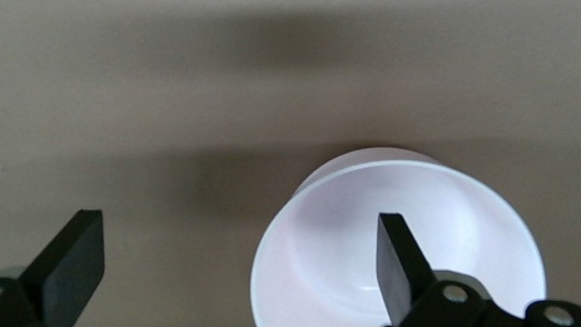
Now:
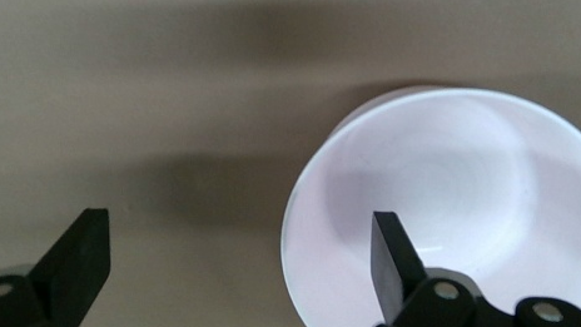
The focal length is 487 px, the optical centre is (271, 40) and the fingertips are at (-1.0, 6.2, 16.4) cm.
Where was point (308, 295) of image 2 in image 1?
[269, 313]
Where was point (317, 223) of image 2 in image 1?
[286, 253]
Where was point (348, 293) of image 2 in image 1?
[303, 315]
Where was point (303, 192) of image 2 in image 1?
[279, 224]
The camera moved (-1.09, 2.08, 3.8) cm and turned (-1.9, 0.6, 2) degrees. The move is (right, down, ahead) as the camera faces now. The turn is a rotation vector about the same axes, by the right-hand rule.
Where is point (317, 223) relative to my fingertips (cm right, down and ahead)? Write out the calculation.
Match in image 1: (286, 253)
Lens distortion: small
With the camera's turn undone = (286, 253) rotated by (1.9, -0.6, -2) degrees = (288, 233)
Shift in x = 288 − 317 = -29 px
Pixels from centre = 288 − 271 = 17 px
Depth = (focal length × move right − pixels from centre × move ahead) / shift = (487 × (-1.09) − 17 × 3.8) / (-29) = (-530.83 − 64.6) / (-29) = -595.43 / (-29) = 20.5 cm
Right of the camera = (x − centre x) × depth / focal length = (317 − 271) × 20.5 / 487 = 1.9 cm
Down from the camera = (y − centre y) × depth / focal length = (223 − 40) × 20.5 / 487 = 7.7 cm
Offset = (right, down, depth) − fingertips = (1.9, 7.7, 20.5) − (-1.0, 6.2, 16.4) = (2.9, 1.5, 4.1) cm
Would closing now pinch that exact spot? no
